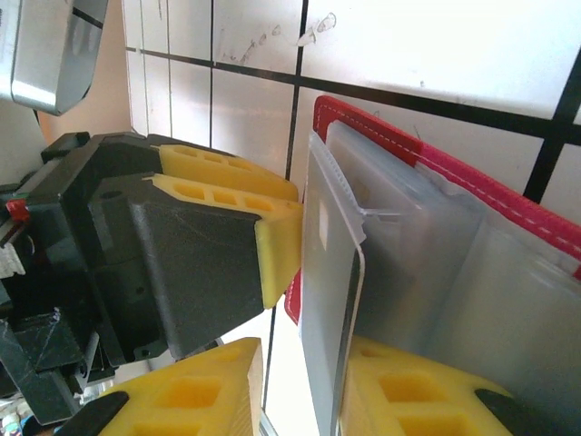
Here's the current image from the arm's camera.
The estimated depth of the point at [211, 74] from the camera is 22.5 centimetres.
Between the point at [195, 152] and the point at [117, 414], the lens is nearest to the point at [117, 414].
Between the point at [127, 204] and the point at [476, 220], the lens is nearest to the point at [476, 220].
A string stretched from the point at [476, 220] to the point at [195, 152] would measure 11.8 centimetres.
The point at [535, 175] lies at roughly 7.8 centimetres from the camera.
